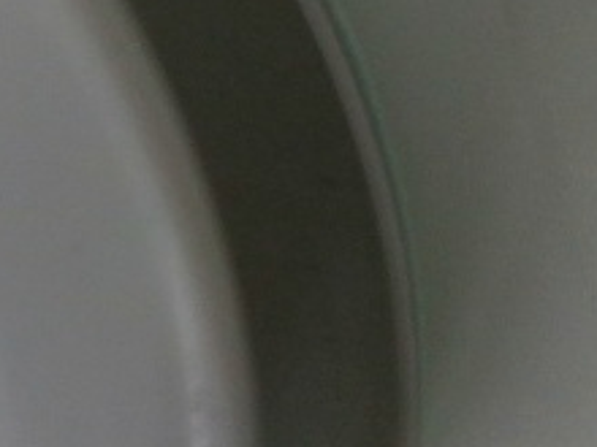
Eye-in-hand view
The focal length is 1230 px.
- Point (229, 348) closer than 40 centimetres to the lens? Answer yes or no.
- Yes.
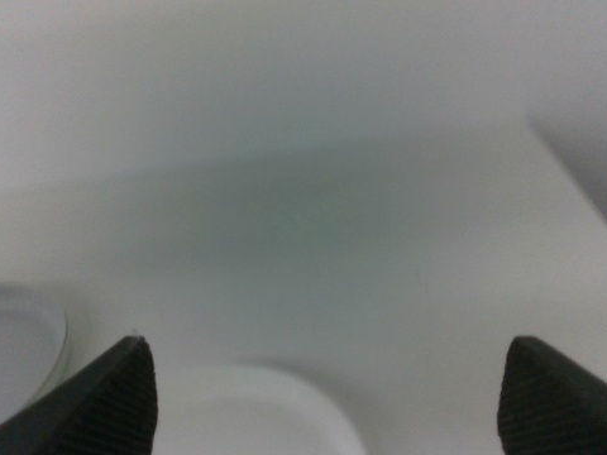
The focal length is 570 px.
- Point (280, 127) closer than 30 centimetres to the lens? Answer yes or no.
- No.
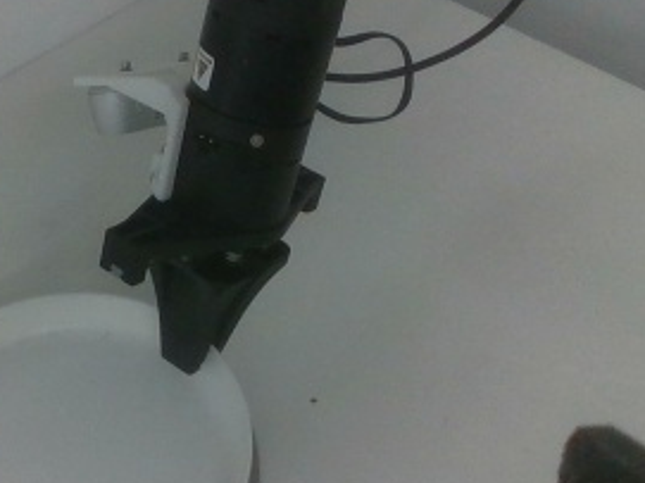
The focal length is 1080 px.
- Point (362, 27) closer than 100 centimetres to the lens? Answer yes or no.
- Yes.
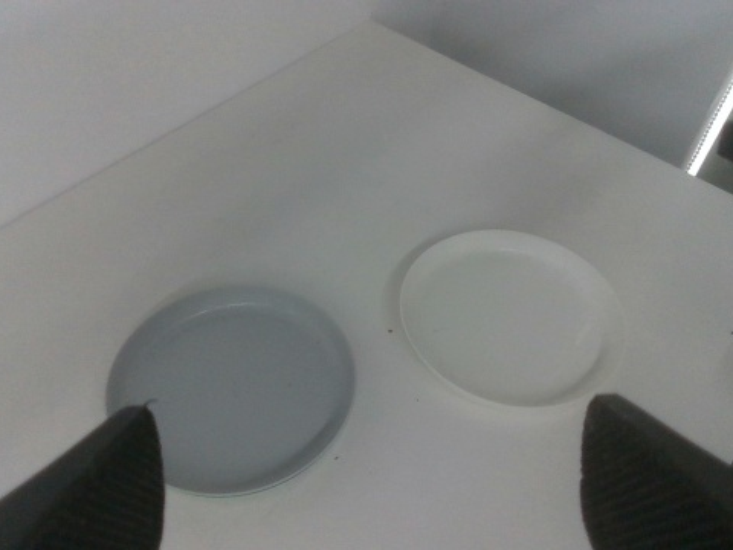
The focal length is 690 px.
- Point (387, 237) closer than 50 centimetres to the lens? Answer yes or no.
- No.
